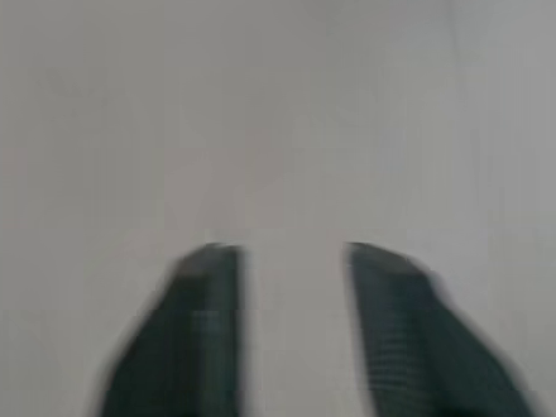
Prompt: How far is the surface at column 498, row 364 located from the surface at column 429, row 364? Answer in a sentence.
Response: As the crow flies, the surface at column 498, row 364 to the surface at column 429, row 364 is 0.9 cm.

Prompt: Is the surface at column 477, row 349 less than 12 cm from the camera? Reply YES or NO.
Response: YES

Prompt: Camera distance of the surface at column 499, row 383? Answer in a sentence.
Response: The camera is separated from the surface at column 499, row 383 by 6.4 cm.

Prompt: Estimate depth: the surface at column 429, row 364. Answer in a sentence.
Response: The distance from the camera to the surface at column 429, row 364 is 6.4 cm.

